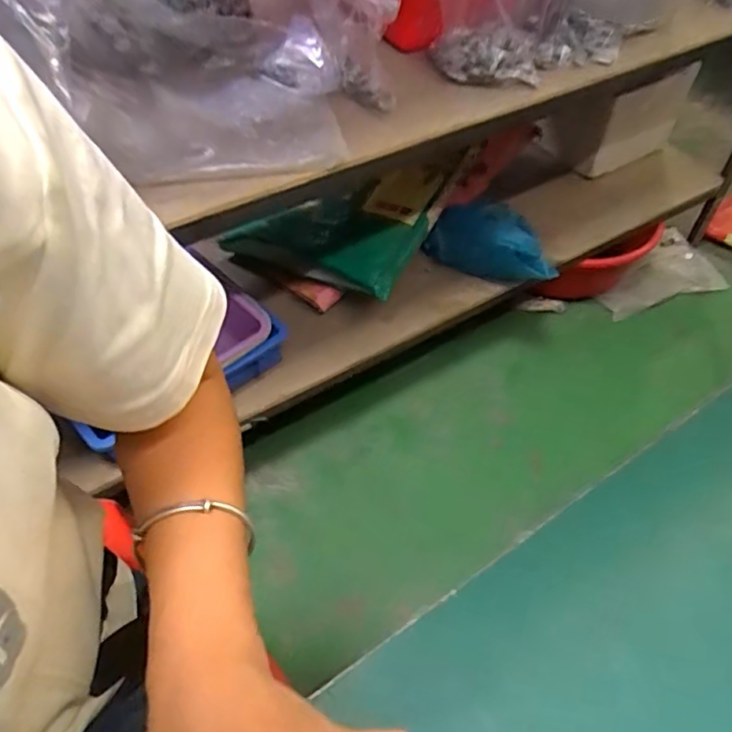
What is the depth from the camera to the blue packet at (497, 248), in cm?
114.7
